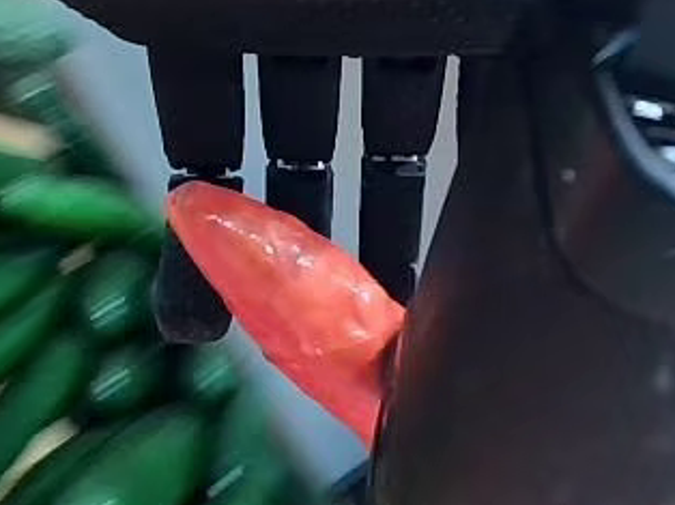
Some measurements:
Depth reading at the spot at <181, 89>?
[1] 12.8 centimetres
[2] 22.2 centimetres
[3] 38.4 centimetres
[4] 66.7 centimetres
-> [1]
Estimate, in the real 3D scene, the distance from the spot at <403, 188> to the spot at <409, 50>.
[1] 7.9 centimetres
[2] 13.2 centimetres
-> [1]
how about the spot at <403, 188>, is it farther than 8.9 centimetres from the camera
[1] No
[2] Yes
-> [2]
I need to know which of the spot at <667, 39> and the spot at <396, 428> is farther from the camera.
[1] the spot at <396, 428>
[2] the spot at <667, 39>
-> [1]
what depth is the spot at <461, 39> at
[1] 3.5 centimetres
[2] 6.7 centimetres
-> [2]
Please give distance of the spot at <461, 39> from the spot at <667, 39>.
[1] 2.4 centimetres
[2] 3.7 centimetres
-> [1]
I'd like the distance from the camera to the spot at <162, 5>.
[1] 1.2 centimetres
[2] 2.1 centimetres
[3] 6.2 centimetres
[4] 3.6 centimetres
-> [3]
